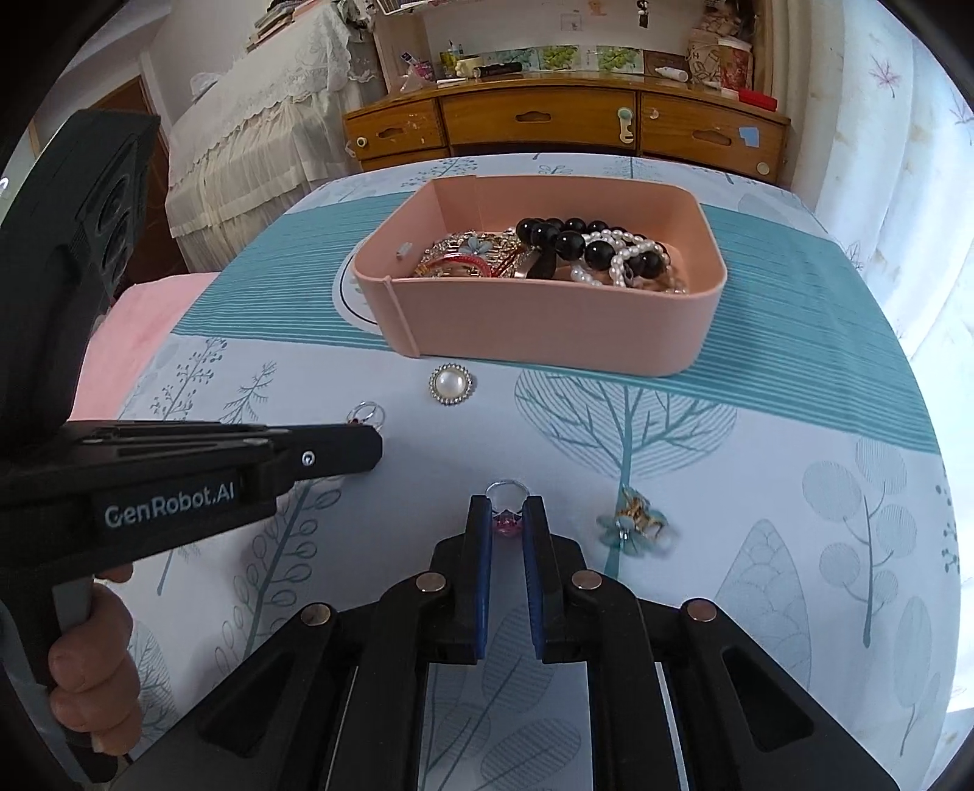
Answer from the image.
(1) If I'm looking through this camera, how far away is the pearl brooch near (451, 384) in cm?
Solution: 18.6 centimeters
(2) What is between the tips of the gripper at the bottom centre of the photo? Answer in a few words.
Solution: A ring with a pink stone
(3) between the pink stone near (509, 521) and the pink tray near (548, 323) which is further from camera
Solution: the pink tray
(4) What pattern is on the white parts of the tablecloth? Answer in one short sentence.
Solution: It has a pattern of trees and leaves.
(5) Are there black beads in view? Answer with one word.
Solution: Yes
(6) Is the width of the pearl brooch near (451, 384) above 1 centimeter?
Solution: yes
